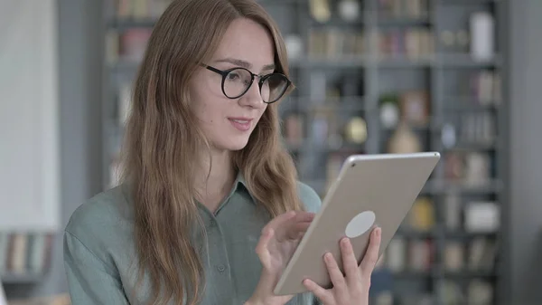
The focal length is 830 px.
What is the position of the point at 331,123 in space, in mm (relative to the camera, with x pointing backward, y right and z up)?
(-6754, 499, 236)

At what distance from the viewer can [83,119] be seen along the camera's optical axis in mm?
6609

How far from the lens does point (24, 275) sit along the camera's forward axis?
6090 mm

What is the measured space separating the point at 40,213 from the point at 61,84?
1.06 metres

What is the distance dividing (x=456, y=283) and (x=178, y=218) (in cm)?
560

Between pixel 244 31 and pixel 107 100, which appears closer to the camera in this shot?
pixel 244 31

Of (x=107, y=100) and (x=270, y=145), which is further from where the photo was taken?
(x=107, y=100)

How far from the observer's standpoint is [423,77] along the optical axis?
6914mm

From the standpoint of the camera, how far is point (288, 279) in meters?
1.44

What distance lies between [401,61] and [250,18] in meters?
5.18

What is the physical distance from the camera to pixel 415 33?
262 inches

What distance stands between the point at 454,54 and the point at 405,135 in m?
0.82

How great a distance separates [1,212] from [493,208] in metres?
3.86

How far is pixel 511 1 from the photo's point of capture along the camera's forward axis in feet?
21.7

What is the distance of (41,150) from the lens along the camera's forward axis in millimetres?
6219

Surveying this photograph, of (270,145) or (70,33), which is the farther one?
(70,33)

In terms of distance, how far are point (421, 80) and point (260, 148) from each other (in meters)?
5.27

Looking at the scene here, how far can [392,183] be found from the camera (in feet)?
4.75

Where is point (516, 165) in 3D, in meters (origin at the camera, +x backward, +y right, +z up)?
(-6.65, 1.97, -0.10)

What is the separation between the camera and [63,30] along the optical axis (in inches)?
258

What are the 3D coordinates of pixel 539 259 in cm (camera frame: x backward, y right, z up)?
(-668, 217, -86)
